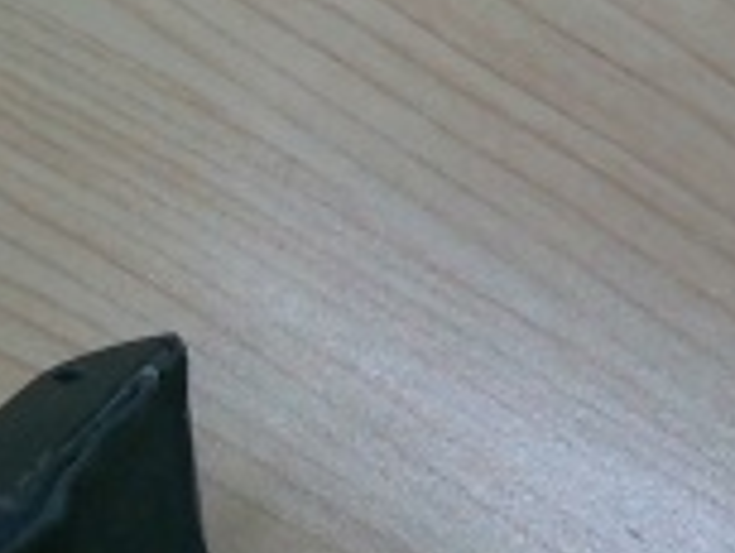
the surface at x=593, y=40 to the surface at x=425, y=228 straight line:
0.03 meters.
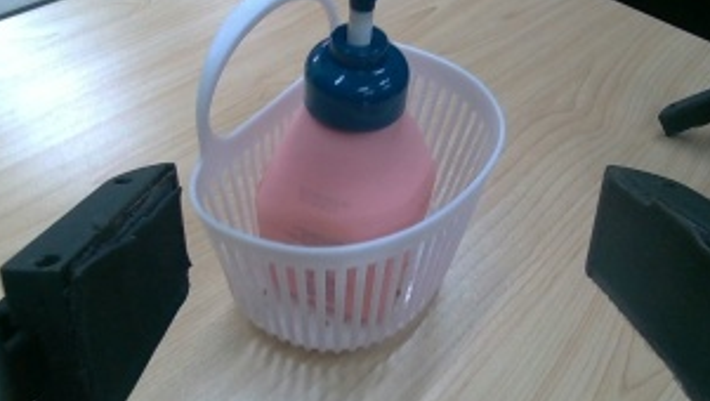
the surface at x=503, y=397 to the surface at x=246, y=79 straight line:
0.28 meters.
